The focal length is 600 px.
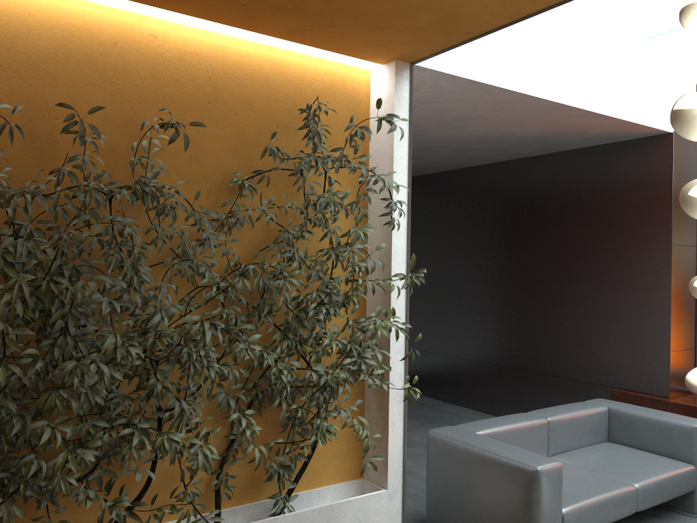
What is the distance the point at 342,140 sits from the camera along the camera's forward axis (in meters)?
3.74

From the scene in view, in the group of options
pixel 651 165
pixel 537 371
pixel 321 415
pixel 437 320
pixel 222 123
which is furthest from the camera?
pixel 437 320

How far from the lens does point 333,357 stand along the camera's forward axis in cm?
371

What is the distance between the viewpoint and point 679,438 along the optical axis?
14.3ft

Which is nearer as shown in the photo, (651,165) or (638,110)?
(638,110)

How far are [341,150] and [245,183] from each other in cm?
77

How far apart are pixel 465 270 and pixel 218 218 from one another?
4.92 meters

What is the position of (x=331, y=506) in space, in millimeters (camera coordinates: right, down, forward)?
(-94, 1387, 3412)

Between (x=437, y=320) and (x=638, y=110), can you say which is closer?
(x=638, y=110)

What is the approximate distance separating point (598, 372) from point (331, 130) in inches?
156

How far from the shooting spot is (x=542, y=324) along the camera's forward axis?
657 centimetres

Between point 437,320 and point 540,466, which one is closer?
point 540,466

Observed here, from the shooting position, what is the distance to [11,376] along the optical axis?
2.59 m

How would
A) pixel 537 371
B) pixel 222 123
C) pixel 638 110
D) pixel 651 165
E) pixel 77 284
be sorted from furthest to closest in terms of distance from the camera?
pixel 537 371 → pixel 651 165 → pixel 638 110 → pixel 222 123 → pixel 77 284

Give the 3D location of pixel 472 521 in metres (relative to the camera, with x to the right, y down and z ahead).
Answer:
(0.75, 1.58, 3.66)

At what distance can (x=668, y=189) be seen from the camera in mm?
5466

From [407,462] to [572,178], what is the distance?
3.33 metres

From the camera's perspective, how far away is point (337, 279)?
135 inches

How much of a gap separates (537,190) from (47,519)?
219 inches

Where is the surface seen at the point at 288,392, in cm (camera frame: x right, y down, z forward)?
(-32, 70, 321)

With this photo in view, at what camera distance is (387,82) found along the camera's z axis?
12.2ft

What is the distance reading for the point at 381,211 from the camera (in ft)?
12.3

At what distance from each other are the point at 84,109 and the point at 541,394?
545cm
